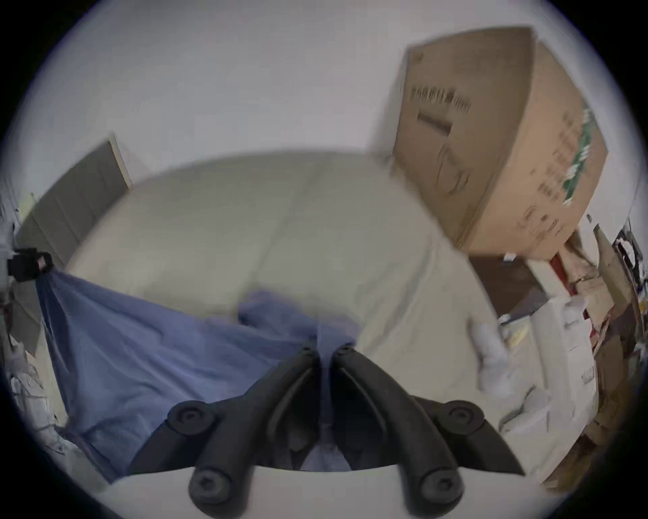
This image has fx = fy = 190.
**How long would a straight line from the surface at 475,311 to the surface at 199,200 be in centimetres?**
69.9cm

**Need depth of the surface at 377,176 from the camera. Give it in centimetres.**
56.2cm

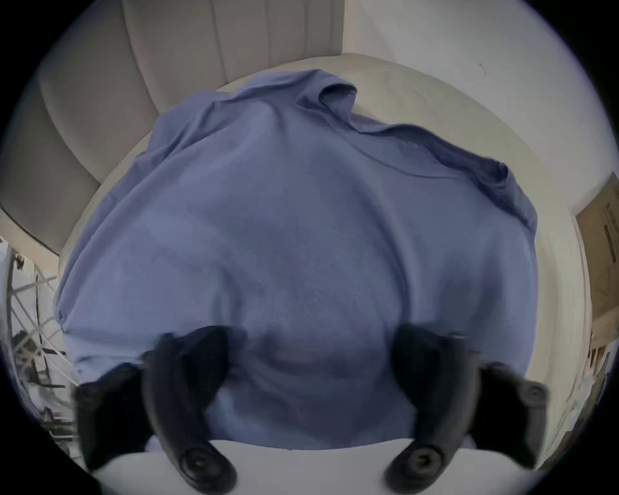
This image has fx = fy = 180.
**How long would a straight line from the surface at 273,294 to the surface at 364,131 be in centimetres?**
15.7cm

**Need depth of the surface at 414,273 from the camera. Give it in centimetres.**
10.5cm

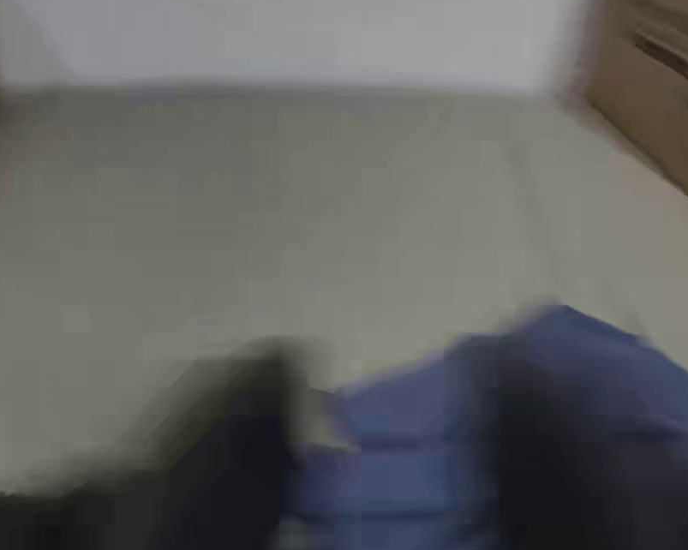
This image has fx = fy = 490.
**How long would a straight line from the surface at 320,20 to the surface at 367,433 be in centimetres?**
88.3cm

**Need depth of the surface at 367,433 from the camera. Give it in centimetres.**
44.3cm

